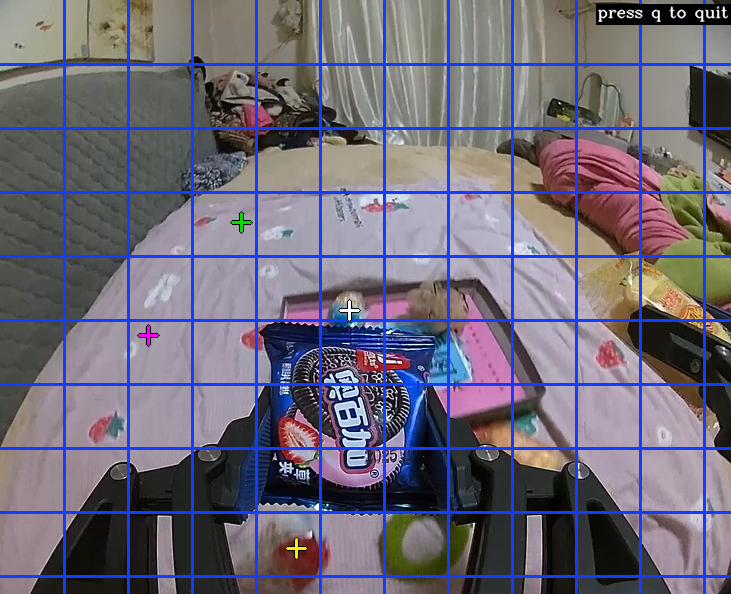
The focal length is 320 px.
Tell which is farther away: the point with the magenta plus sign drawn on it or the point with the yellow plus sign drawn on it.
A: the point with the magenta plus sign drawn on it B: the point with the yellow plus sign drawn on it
A
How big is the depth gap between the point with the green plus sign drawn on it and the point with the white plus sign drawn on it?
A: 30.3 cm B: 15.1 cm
A
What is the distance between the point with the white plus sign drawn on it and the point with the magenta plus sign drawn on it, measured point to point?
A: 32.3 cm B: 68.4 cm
A
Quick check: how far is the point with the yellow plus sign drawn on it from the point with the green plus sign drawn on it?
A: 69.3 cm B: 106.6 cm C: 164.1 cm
A
